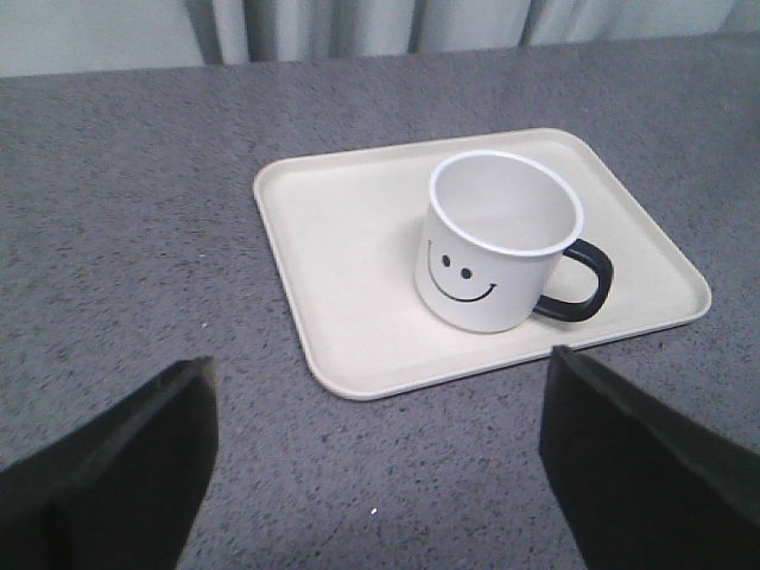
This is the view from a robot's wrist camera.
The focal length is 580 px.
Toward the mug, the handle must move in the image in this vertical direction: up.
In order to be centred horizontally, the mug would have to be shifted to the left.
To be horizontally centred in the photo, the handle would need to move left.
